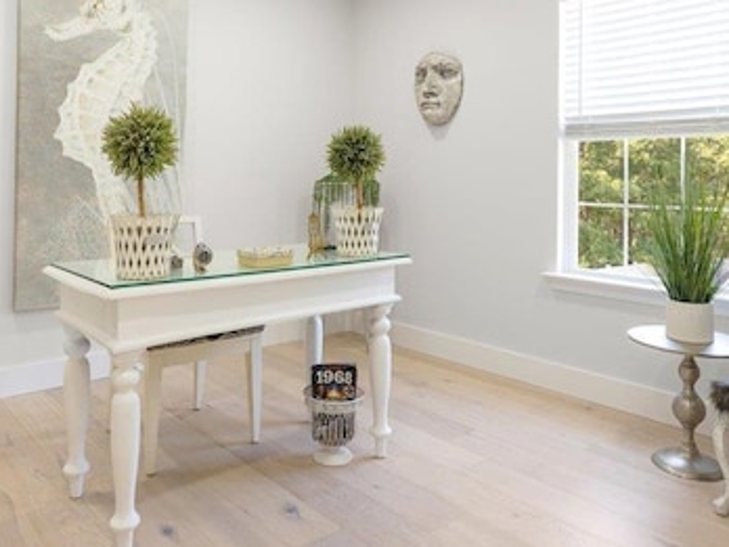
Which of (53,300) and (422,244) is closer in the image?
(53,300)

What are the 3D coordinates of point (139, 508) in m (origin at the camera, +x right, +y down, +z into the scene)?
(-0.77, 0.79, 2.12)

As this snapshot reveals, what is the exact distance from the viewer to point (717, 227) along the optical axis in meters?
2.37

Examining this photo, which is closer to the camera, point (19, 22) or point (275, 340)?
point (19, 22)

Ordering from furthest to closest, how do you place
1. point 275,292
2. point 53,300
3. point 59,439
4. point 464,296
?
point 464,296, point 53,300, point 59,439, point 275,292

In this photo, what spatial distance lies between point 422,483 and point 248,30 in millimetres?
2891

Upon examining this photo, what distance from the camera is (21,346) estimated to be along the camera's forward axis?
3.10 meters

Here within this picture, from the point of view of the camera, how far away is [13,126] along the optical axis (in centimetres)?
290

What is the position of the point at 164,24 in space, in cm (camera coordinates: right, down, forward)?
(-116, -144, 331)

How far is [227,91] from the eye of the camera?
12.2 ft

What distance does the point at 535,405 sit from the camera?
10.4 ft

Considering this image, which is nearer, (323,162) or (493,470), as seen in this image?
(493,470)

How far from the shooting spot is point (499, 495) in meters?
2.28

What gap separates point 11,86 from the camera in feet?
9.41

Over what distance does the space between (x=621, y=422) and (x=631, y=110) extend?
1.49 metres

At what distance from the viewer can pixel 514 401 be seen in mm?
3232

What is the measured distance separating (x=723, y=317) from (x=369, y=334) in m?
1.58

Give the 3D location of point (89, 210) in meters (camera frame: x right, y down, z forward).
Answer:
(-1.50, -0.35, 3.19)

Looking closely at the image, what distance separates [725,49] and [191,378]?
122 inches

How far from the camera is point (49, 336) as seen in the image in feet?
10.5

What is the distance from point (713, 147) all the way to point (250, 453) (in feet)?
7.98

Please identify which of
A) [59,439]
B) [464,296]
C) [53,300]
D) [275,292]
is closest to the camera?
[275,292]

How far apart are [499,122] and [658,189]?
3.51ft
